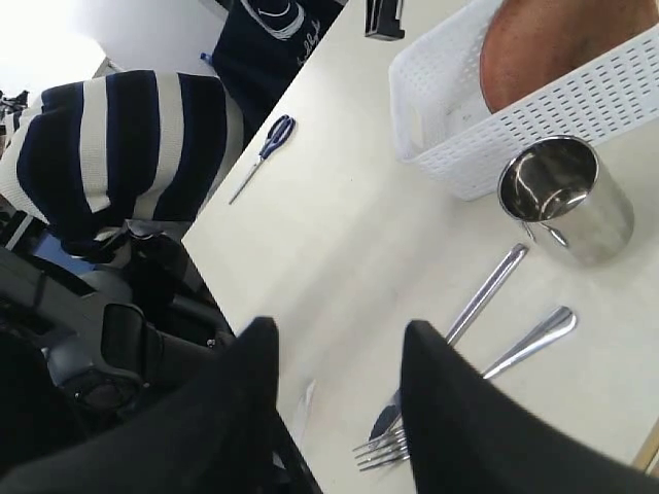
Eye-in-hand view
[request] Which has the larger depth value, the striped cloth at (125, 144) or the surface at (375, 73)? It may not be in the frame, in which case answer "None".
[reply] striped cloth at (125, 144)
